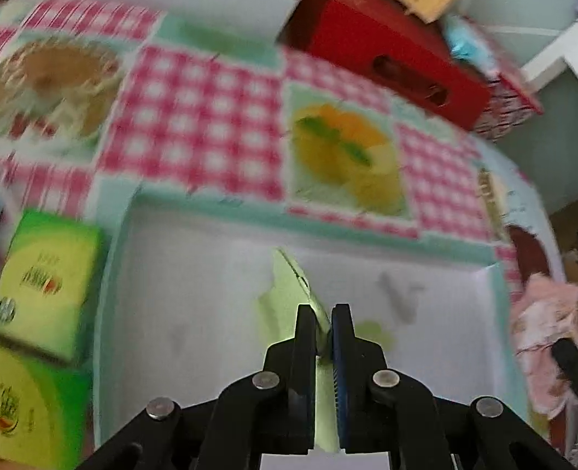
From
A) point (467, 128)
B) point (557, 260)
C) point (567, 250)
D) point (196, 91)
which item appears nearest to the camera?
point (196, 91)

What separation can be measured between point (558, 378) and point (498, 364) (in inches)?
3.07

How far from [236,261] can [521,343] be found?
0.197 m

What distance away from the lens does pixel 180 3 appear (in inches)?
10.59

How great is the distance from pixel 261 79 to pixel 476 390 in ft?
1.025

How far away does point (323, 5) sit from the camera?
0.335 metres

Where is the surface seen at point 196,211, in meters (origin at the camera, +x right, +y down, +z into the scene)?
(-0.048, -0.012, 0.168)

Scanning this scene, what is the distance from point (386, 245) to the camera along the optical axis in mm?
216

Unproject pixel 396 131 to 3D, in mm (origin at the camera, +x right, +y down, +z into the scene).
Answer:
(106, -104, 311)

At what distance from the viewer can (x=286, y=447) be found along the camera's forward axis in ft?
0.222

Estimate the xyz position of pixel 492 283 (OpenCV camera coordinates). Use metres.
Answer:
(0.180, 0.045, 0.257)

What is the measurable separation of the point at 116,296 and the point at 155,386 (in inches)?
1.82

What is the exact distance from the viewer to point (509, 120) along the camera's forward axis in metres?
0.565

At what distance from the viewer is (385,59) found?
1.277ft

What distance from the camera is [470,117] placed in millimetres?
480

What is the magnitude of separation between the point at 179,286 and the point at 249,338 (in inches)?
1.80

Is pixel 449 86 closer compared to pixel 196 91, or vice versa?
pixel 196 91

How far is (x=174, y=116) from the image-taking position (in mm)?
208

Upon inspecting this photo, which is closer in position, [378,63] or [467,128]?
[378,63]

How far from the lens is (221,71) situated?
24.1 centimetres

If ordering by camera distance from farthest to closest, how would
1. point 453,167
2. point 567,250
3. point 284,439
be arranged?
point 567,250, point 453,167, point 284,439

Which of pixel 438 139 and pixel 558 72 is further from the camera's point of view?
pixel 558 72

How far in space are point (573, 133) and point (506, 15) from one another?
1.982 ft
